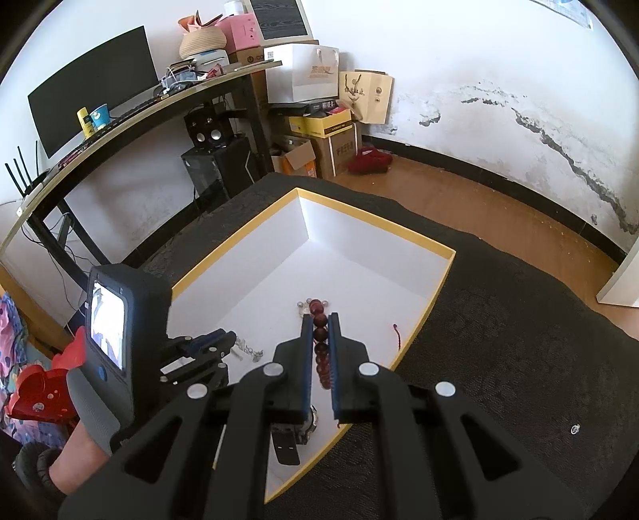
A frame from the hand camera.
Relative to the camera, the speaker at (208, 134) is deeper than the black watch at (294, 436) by 71.7 cm.
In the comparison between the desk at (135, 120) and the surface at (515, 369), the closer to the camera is the surface at (515, 369).
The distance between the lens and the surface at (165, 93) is 58.7 cm.
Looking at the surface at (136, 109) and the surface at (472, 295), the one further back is the surface at (136, 109).
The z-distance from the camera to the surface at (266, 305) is 35.4 cm.
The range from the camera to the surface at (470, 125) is 105.5 cm.
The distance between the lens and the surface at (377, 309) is 32.3 cm.
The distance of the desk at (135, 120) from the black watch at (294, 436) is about 79.9 cm.
